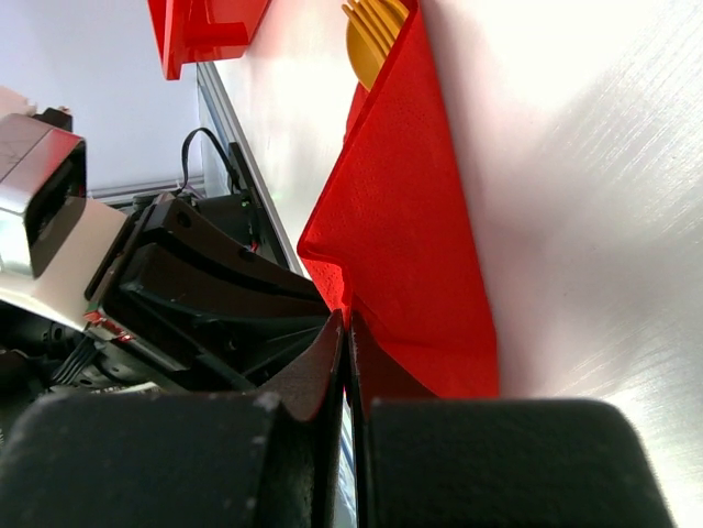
Checking: how far is the spot at column 494, row 102 from my camera right now? Roughly is fine. -> Its depth is about 16 centimeters.
I'd like to know which is nearer the camera: the spot at column 499, row 198 or the spot at column 283, row 298. -> Going with the spot at column 499, row 198.
Tell me the distance from the viewpoint to the spot at column 291, row 155. Roughly is fine. -> The camera is 36 centimeters from the spot at column 291, row 155.
The spot at column 36, row 70 nearer to the lens than the spot at column 618, row 392? (Y/N) -> N
Find out if the spot at column 555, row 354 is farther than 8 centimeters from the camera
(Y/N) -> Y
Can you measure the spot at column 291, row 155 to the spot at column 555, row 354? Roughly is fine. -> About 27 centimeters.
how far is the spot at column 283, row 298 from the spot at column 36, row 70 in real life
Roughly is fine. -> Roughly 60 centimeters.
